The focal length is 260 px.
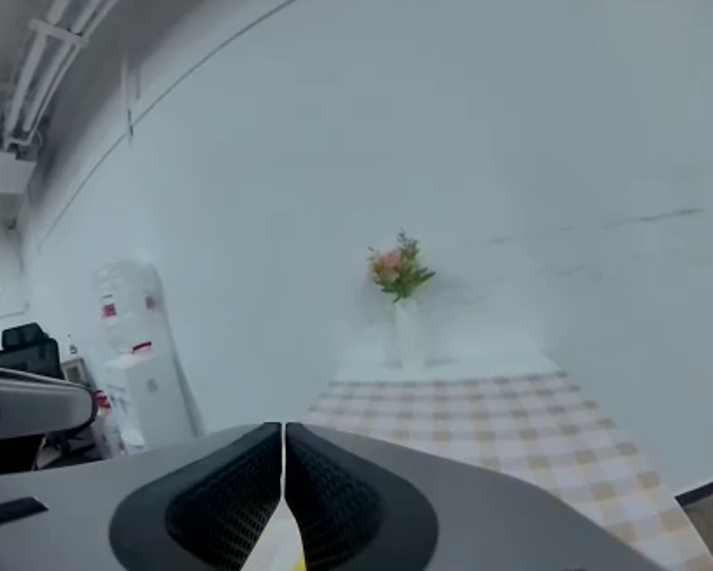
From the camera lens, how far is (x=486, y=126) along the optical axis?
66.0cm

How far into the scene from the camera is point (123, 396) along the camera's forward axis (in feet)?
2.797

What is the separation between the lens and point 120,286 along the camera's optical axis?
85.3 cm

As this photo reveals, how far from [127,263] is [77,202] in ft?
3.207

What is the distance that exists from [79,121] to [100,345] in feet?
5.580

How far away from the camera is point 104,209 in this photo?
1.045m

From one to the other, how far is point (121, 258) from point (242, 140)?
96.0cm

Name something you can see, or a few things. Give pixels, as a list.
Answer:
- plate [261, 557]

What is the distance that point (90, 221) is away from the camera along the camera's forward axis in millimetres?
1099

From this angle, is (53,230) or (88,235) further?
(53,230)

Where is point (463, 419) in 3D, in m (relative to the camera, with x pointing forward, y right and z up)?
(0.478, 0.214, -0.252)

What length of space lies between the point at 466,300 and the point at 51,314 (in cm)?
331.4

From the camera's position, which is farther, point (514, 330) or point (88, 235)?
point (88, 235)

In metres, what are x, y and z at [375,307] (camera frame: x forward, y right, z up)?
(0.817, 0.060, -0.067)

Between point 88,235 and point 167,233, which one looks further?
point 88,235

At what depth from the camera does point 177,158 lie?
2.949 ft

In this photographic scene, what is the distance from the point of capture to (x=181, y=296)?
993mm

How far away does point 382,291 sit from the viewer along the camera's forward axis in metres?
0.805
